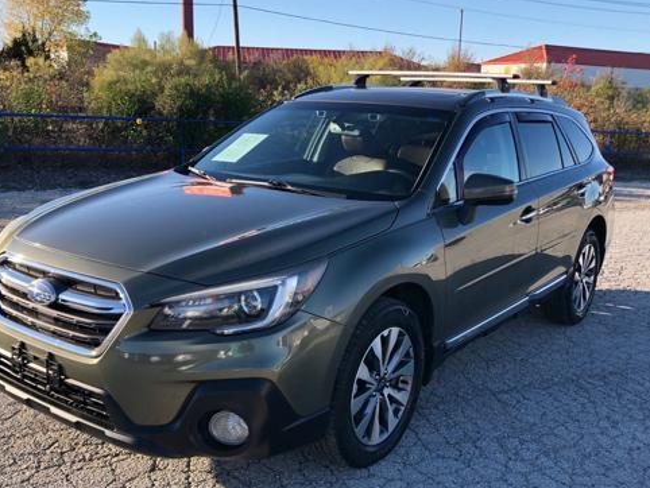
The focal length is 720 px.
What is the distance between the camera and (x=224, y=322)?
2.89m

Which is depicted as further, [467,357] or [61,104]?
[61,104]

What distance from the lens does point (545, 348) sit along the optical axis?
17.6 feet

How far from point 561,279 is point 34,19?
49.2 m

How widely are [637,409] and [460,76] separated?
264 centimetres

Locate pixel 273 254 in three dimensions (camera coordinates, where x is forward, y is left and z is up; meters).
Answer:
(3.06, 0.22, -0.04)

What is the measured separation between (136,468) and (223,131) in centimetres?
1174

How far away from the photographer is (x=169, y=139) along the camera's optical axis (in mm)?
13924

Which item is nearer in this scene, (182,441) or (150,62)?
(182,441)

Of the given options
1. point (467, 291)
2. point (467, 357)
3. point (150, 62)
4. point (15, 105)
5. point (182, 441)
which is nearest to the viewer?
point (182, 441)

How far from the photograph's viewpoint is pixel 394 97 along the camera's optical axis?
4.64m

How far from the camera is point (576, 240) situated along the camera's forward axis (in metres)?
5.64

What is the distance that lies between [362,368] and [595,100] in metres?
19.7

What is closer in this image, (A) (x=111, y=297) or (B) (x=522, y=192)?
(A) (x=111, y=297)

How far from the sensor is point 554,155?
5.35 meters

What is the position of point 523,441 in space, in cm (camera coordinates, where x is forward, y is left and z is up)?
(387, -109, -108)

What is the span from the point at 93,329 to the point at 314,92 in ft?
9.29

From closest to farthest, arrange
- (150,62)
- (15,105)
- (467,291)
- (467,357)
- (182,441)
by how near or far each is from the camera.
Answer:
(182,441)
(467,291)
(467,357)
(15,105)
(150,62)

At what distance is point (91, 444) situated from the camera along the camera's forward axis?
11.8 feet

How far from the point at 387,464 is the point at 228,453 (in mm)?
977

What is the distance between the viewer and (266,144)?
4601mm

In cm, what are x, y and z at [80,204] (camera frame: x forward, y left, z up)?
(383, 130, 21)

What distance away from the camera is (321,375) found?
304 cm
